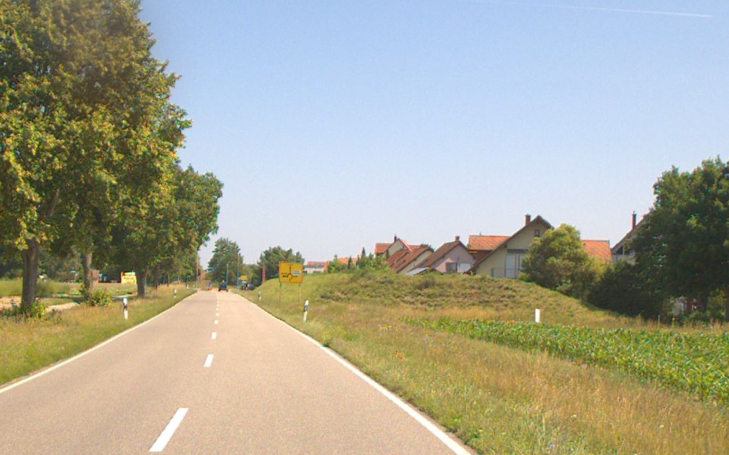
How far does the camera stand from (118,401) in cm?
1586

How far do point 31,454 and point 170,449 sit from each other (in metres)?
1.29

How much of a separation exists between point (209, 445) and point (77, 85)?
2724 centimetres

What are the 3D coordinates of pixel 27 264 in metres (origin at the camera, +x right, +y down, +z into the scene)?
(-10.98, 1.14, 38.34)

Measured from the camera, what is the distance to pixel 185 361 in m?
24.5

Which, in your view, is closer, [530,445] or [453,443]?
[530,445]

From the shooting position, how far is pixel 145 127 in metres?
37.8

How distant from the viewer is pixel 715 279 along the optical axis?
79842 millimetres

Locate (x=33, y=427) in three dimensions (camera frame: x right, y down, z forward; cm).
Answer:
(-370, 213, 1307)

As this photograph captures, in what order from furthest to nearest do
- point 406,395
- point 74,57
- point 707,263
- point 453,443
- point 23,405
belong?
point 707,263
point 74,57
point 406,395
point 23,405
point 453,443

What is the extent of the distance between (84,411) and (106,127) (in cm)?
2187

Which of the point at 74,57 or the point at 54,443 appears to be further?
the point at 74,57

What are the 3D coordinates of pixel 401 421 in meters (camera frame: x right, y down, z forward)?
(0.42, 2.14, 13.70)

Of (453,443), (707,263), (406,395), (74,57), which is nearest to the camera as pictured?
(453,443)

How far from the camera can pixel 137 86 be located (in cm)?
3823

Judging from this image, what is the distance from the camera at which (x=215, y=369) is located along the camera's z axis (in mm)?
22105

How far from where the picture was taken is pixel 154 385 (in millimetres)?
18743

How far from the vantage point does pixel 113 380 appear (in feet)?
63.5

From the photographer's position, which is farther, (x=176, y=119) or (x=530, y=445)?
(x=176, y=119)

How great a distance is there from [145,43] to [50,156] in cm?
591

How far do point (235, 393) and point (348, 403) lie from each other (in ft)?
6.78

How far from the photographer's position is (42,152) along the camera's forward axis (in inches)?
1359

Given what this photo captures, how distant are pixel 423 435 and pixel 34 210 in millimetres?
24957
